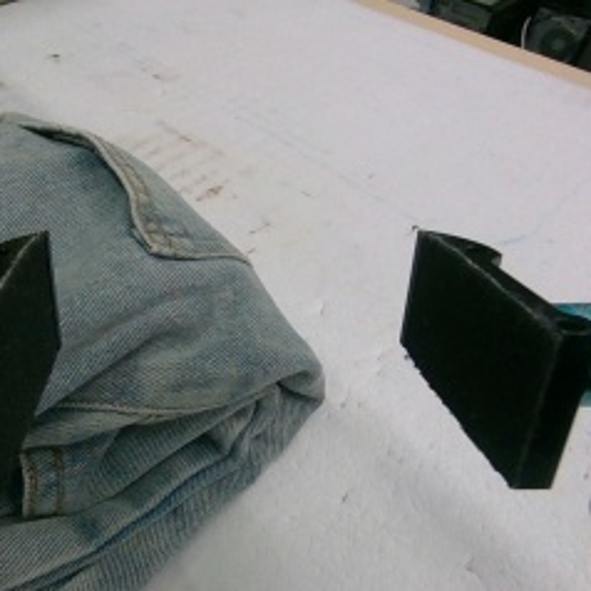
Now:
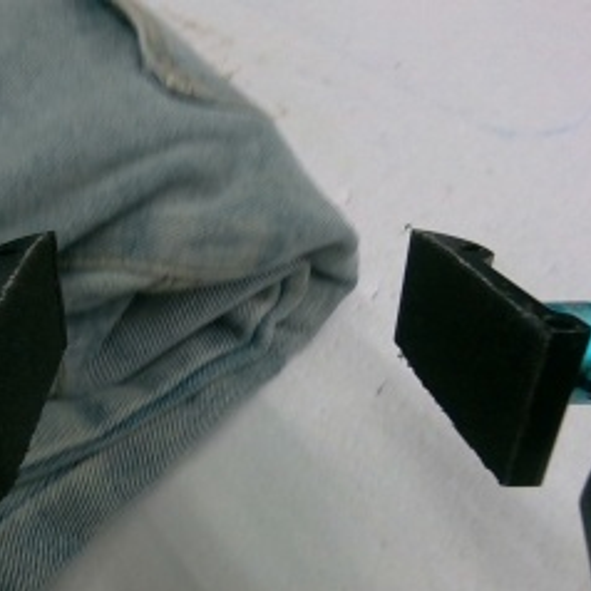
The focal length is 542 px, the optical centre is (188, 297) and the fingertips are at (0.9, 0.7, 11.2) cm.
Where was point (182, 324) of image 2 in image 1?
[167, 443]
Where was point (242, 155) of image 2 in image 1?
[217, 303]
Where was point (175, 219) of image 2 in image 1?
[157, 368]
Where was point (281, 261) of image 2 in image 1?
[252, 392]
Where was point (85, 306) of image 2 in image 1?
[82, 437]
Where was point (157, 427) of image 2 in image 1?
[144, 539]
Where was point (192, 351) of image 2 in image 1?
[177, 466]
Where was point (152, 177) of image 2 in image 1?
[139, 333]
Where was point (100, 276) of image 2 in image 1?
[95, 416]
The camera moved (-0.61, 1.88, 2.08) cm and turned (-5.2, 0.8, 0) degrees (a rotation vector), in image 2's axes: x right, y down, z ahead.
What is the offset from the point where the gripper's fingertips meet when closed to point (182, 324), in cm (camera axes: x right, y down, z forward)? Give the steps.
Same point in image 1: (167, 443)
Lens distortion: small
Without the rotation = (167, 443) rotated by (5.2, -0.8, 0) degrees = (160, 391)
Parallax in y = 391 - 324 = 67 px
Pixels from centre = 391 - 297 = 94 px
Depth = (focal length * move down - pixels from centre * move ahead) / parallax = (542 * 1.88 - 94 * 2.08) / 67 = (1018.96 - 195.52) / 67 = 823.44 / 67 = 12.3 cm
Right of the camera = (x - centre x) * depth / focal length = (182 - 188) * 12.3 / 542 = -0.1 cm
Down from the camera = (y - centre y) * depth / focal length = (324 - 297) * 12.3 / 542 = 0.6 cm
Offset = (right, down, depth) - fingertips = (-0.1, 0.6, 12.3) - (0.9, 0.7, 11.2) = (-1.0, -0.1, 1.1) cm
Is that point where the fingertips would close? maybe
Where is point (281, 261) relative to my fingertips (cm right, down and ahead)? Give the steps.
Same point in image 1: (252, 392)
Lens distortion: small
Without the rotation = (252, 392) rotated by (5.2, -0.8, 0) degrees = (244, 342)
Parallax in y = 342 - 261 = 81 px
Pixels from centre = 342 - 297 = 45 px
Depth = (focal length * move down - pixels from centre * move ahead) / parallax = (542 * 1.88 - 45 * 2.08) / 81 = (1018.96 - 93.6) / 81 = 925.36 / 81 = 11.4 cm
Right of the camera = (x - centre x) * depth / focal length = (281 - 188) * 11.4 / 542 = 2.0 cm
Down from the camera = (y - centre y) * depth / focal length = (261 - 297) * 11.4 / 542 = -0.8 cm
Offset = (right, down, depth) - fingertips = (2.0, -0.8, 11.4) - (0.9, 0.7, 11.2) = (1.1, -1.5, 0.2) cm
Is that point where the fingertips would close? maybe
